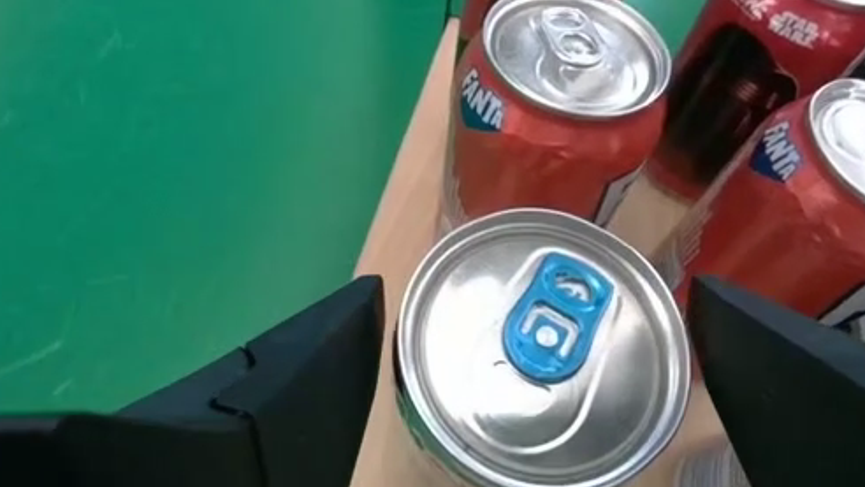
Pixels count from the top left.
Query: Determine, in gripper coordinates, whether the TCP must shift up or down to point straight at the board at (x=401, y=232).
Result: Down.
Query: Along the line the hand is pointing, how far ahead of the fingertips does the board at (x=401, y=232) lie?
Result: About 14.4 cm.
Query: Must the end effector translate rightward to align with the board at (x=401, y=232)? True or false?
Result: False
